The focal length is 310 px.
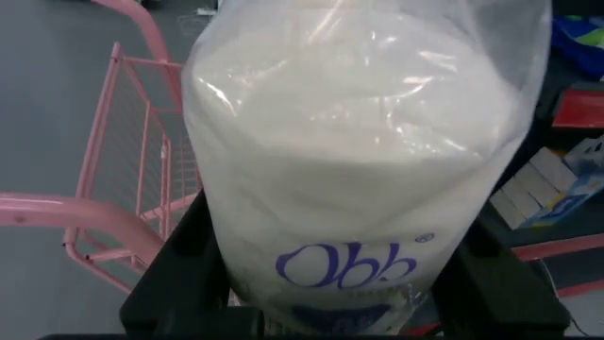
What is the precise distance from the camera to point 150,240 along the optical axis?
28.6cm

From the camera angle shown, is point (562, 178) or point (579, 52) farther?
point (562, 178)

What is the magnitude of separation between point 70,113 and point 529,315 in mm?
1826

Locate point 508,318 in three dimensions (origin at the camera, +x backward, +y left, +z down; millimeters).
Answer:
(-71, -48, 33)

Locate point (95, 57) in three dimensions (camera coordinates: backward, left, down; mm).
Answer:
(-1764, 1170, -674)

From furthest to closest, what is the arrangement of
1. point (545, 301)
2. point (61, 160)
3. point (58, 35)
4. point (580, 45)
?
point (58, 35) → point (61, 160) → point (580, 45) → point (545, 301)

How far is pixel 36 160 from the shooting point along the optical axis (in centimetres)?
127.9

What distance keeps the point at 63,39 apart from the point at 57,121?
2.349 ft

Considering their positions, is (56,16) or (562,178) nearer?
(562,178)

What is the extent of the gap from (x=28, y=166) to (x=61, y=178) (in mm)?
143

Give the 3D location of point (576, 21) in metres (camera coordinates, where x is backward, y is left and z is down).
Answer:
(-0.399, -0.360, -0.199)

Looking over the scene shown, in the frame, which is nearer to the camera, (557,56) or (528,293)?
(528,293)

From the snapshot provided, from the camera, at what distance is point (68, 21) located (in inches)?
75.91

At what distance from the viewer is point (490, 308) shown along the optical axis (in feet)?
0.242

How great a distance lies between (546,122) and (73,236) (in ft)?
1.703

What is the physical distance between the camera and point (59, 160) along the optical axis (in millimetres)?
1305

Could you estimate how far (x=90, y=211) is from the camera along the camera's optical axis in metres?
0.243

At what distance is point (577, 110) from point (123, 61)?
0.658 meters

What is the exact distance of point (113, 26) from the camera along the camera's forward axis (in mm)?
1986

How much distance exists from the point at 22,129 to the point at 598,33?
185.8cm

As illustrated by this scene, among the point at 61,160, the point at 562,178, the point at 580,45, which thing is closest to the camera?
the point at 580,45

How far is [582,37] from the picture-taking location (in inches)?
14.98

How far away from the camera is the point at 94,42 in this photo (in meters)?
1.845
